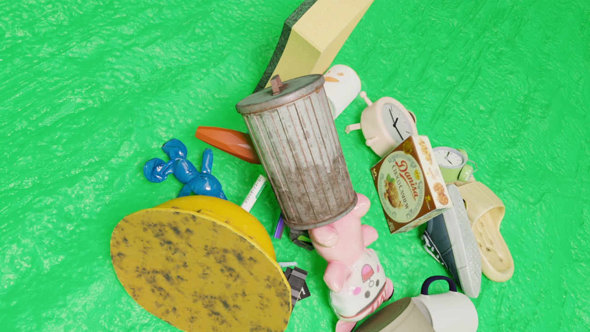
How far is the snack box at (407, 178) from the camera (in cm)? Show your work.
Edge pixels: (395, 147), (424, 223)
Real size across the line of sight ≈ 15.2 cm
Apparent size = sqrt((424 - 395)^2 + (223 - 147)^2) = 81 px
Focal length ≈ 420 px
Depth = focal length * real size / apparent size = 420 * 15.2 / 81 = 78.8 cm
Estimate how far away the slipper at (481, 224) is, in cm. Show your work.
Edge pixels: (473, 178), (506, 281)
Real size across the line of sight ≈ 22.7 cm
Apparent size = sqrt((506 - 473)^2 + (281 - 178)^2) = 108 px
Depth = focal length * real size / apparent size = 420 * 22.7 / 108 = 88.3 cm
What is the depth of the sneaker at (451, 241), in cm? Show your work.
Edge pixels: (446, 185), (479, 289)
Real size across the line of sight ≈ 21.2 cm
Apparent size = sqrt((479 - 446)^2 + (289 - 185)^2) = 109 px
Depth = focal length * real size / apparent size = 420 * 21.2 / 109 = 81.7 cm
